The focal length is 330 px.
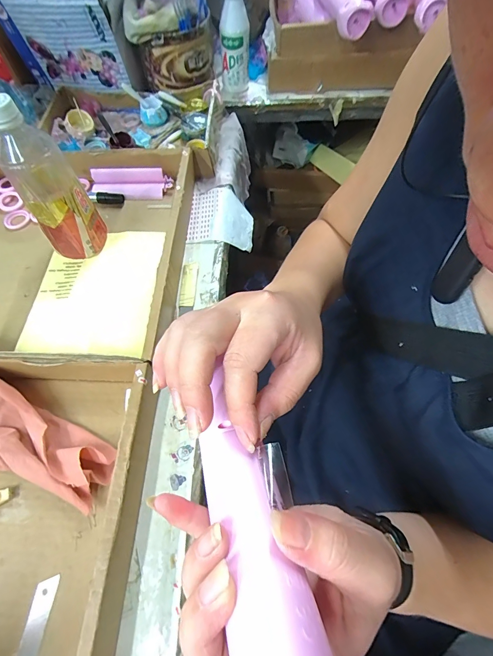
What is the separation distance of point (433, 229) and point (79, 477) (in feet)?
1.14

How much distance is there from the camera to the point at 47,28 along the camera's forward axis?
0.49 metres

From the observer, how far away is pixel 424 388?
0.24 m

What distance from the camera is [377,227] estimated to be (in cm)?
26.0

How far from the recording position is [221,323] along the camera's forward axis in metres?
0.17

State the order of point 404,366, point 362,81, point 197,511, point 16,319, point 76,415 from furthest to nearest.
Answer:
point 362,81, point 16,319, point 76,415, point 404,366, point 197,511

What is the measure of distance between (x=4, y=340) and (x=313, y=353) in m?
0.39

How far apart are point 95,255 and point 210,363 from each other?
0.36 m

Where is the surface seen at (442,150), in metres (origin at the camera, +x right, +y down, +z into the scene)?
(0.116, -0.106, 0.202)

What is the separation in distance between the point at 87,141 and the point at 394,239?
55.2 centimetres

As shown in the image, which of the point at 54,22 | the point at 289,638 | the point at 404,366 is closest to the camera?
the point at 289,638

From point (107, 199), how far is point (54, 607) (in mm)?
493

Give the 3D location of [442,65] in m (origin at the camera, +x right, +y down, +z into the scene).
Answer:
(0.114, -0.153, 0.198)

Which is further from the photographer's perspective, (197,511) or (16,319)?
(16,319)

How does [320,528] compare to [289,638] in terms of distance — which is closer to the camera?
[289,638]

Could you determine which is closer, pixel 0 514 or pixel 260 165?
pixel 0 514

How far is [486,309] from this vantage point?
0.699ft

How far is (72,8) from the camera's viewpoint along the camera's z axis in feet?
1.58

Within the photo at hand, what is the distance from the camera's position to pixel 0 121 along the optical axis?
304 millimetres

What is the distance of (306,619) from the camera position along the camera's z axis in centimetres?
12.0

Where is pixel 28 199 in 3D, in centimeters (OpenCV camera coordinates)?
(-24.7, -14.5, 36.1)

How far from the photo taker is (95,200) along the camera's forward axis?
19.37 inches

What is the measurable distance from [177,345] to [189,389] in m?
0.03
